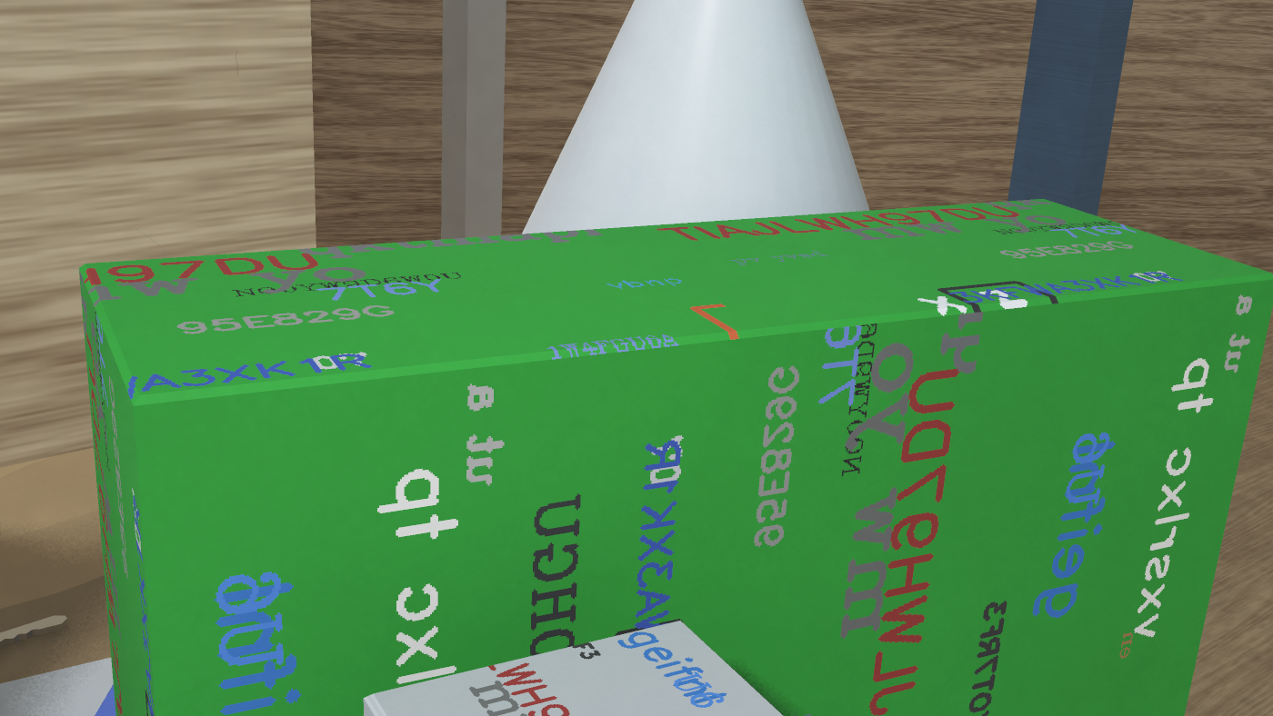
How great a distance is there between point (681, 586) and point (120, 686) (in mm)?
82

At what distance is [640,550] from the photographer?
17.8 cm

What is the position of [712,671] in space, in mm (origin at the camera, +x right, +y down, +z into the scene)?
(8, 34, 150)

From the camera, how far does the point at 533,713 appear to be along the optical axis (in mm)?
140

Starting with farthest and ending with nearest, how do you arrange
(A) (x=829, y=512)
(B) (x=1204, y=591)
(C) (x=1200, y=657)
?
(C) (x=1200, y=657) → (B) (x=1204, y=591) → (A) (x=829, y=512)

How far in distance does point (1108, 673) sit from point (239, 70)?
64.9 centimetres

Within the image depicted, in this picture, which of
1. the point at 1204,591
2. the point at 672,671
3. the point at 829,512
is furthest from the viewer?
the point at 1204,591

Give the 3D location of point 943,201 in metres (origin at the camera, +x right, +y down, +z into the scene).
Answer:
(0.737, -0.377, 3.324)

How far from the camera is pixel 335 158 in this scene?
9.731 ft

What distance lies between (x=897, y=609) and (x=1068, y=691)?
0.144ft

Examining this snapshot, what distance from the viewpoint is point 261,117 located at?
0.782 metres

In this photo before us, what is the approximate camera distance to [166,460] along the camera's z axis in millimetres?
146

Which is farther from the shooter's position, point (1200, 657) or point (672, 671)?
point (1200, 657)

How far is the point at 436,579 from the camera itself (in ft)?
0.543

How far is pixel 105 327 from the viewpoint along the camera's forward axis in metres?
0.164

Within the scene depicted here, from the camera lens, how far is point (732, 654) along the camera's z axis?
0.191m

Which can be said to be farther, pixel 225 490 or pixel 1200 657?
pixel 1200 657

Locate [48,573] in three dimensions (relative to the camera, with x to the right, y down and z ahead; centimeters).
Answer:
(-21.9, 8.1, 51.7)

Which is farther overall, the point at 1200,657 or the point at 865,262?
the point at 1200,657

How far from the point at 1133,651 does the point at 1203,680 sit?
1633mm

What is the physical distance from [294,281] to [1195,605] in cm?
15.7

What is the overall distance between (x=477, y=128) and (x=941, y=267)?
6.329ft

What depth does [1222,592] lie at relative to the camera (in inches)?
75.62
